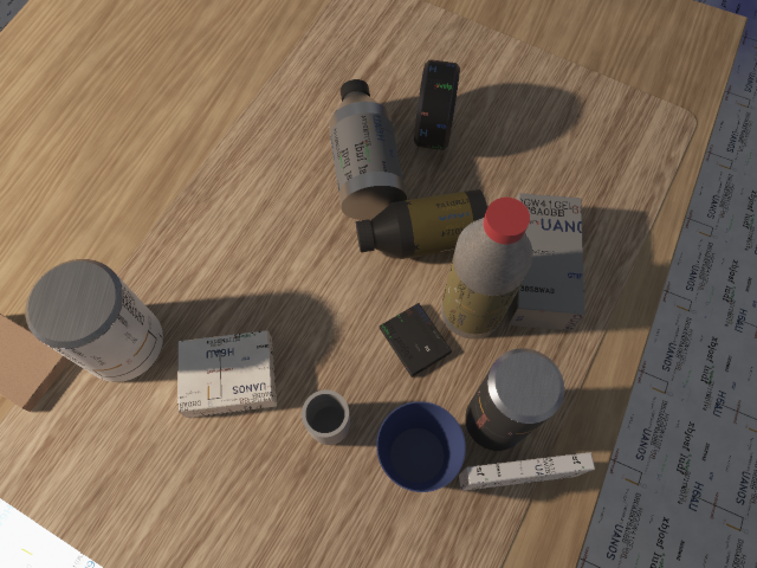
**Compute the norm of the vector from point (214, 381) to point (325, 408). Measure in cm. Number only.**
9.9

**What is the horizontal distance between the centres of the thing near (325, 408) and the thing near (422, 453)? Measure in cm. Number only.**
8.0

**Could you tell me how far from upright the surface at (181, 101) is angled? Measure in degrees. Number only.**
90

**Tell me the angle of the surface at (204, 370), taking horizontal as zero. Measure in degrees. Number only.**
0

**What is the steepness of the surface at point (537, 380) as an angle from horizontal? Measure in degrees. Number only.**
0

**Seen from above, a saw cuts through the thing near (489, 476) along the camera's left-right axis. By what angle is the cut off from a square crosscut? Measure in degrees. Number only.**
83

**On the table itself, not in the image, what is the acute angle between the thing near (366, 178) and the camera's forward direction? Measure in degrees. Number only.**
9

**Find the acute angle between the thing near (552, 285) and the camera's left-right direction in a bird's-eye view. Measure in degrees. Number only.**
85

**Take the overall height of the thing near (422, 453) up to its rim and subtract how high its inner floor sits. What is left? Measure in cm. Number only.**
5.2

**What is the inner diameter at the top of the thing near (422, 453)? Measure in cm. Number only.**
6.7

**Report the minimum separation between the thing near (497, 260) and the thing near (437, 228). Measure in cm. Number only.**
2.4

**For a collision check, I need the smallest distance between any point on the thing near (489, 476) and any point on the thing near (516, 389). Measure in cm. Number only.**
1.5

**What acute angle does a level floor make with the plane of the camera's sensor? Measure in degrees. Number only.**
23

